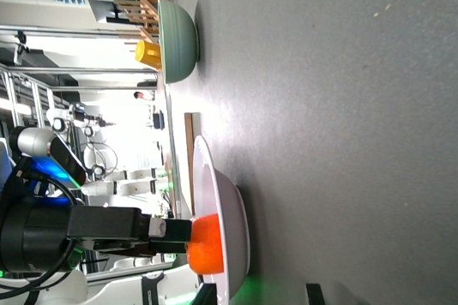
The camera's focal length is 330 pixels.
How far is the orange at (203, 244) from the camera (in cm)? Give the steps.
Physical size ~ 6.1 cm
Endpoints: (202, 216), (206, 274)
Apparent size = sqrt((206 - 202)**2 + (274 - 216)**2) = 58 px
Depth = focal length * physical size / apparent size = 330 * 6.1 / 58 = 34.7 cm
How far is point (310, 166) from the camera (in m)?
0.19
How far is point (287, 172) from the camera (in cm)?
22.2
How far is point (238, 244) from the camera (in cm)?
30.6
